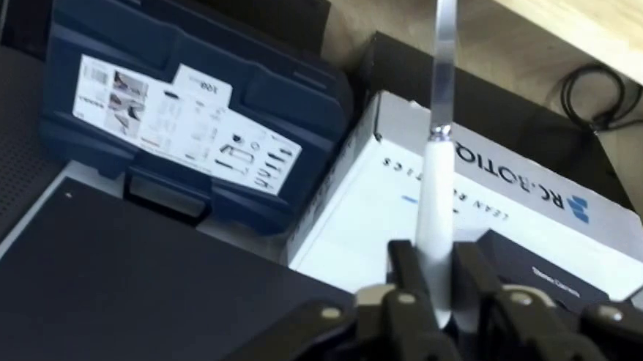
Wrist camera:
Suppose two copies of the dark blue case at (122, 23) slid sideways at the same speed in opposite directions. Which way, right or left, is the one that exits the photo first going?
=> Left
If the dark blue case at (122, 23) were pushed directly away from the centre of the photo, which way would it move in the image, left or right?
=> Left
